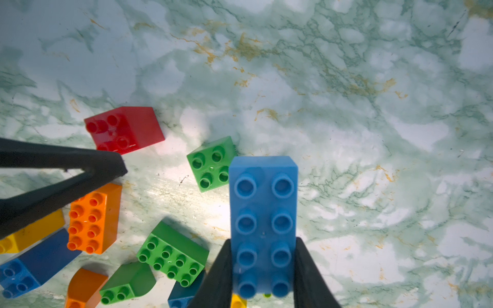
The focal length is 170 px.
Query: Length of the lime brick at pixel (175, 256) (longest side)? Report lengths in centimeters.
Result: About 6.1 centimeters.
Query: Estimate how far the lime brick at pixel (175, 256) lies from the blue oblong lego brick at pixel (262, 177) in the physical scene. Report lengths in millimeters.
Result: About 159 millimeters.
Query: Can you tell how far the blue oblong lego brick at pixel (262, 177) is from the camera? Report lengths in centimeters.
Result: About 7.5 centimeters.
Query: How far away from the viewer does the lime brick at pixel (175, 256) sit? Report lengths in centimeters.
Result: About 17.5 centimeters.
